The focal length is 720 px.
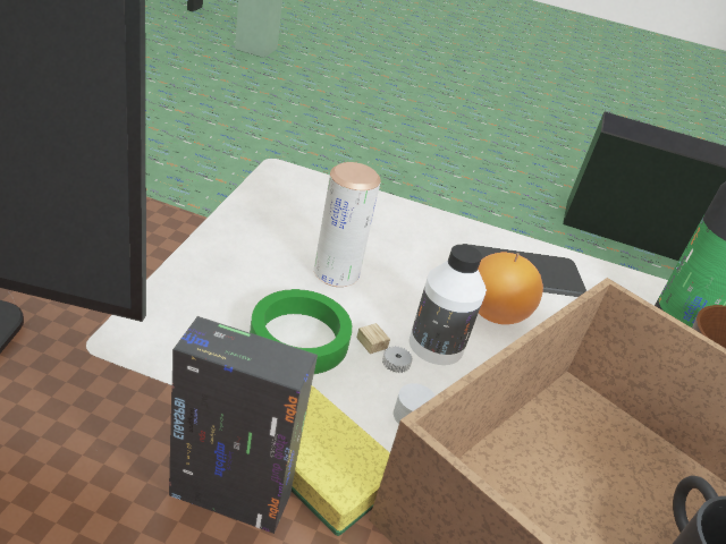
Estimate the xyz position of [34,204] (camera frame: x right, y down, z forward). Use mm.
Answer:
(-229, -47, 493)

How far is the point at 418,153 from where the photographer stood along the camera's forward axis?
264.4 centimetres

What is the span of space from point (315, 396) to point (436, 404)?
0.142m

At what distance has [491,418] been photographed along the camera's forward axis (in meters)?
0.640

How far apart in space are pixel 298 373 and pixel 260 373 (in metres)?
0.025

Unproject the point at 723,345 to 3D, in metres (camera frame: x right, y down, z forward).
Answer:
(0.358, 0.073, 0.723)

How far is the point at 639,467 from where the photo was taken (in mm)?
663

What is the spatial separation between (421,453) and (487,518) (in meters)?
0.060

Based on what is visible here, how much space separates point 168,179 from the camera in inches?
86.64

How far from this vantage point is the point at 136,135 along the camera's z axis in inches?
17.71

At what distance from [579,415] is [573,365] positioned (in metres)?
0.060

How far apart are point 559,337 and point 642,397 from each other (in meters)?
0.118

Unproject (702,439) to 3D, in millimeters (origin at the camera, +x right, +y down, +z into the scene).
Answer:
(313, 154, 670)

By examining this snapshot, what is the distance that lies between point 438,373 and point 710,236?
12.28 inches

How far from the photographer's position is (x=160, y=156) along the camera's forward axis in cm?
230.0

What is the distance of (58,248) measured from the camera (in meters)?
0.513

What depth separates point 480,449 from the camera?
2.117ft

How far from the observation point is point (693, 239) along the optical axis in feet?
2.517
